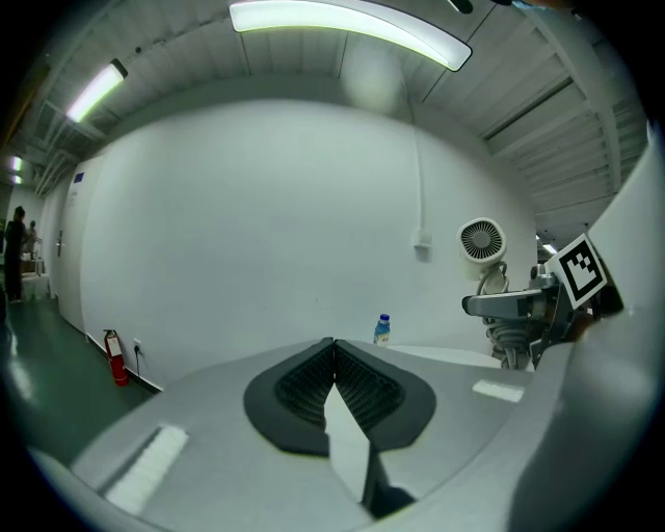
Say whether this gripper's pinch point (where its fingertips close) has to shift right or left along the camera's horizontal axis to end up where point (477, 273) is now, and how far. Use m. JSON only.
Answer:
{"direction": "right", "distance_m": 0.200}

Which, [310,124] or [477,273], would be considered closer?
[477,273]

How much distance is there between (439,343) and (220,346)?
1302mm

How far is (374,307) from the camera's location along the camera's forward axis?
787mm

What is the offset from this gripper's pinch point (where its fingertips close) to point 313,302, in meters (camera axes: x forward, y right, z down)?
(0.641, -0.106, 0.144)

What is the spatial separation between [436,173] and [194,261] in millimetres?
1594

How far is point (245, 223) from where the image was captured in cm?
72.6

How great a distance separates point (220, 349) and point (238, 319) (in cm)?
22.9

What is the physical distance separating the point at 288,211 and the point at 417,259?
0.745 meters

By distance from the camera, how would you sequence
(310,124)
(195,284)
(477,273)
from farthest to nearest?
1. (310,124)
2. (195,284)
3. (477,273)

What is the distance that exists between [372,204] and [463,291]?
2.774ft

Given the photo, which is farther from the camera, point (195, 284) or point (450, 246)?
point (450, 246)

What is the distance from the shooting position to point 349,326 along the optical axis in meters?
0.768

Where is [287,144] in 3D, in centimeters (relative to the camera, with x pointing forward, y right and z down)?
(76.4, -26.6, -68.3)

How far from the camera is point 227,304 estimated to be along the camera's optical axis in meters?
0.700

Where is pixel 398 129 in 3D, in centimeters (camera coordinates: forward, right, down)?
(85.7, 45.8, -93.9)

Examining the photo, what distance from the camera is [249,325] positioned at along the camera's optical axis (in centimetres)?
71.0

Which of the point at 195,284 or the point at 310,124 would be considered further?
the point at 310,124

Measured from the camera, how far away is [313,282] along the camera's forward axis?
0.754 m

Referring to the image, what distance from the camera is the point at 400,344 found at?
31.46 inches

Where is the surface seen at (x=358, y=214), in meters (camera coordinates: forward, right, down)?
(0.794, 0.134, -0.253)

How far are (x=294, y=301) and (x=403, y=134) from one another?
1289 millimetres

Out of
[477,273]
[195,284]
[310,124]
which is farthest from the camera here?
[310,124]

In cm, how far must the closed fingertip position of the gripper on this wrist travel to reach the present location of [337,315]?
68.6

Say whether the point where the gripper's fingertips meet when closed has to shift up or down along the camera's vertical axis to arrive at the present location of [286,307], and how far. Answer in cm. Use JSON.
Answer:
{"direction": "down", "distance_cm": 16.4}

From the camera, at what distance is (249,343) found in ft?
2.316

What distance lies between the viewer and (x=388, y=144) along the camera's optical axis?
83.8 cm
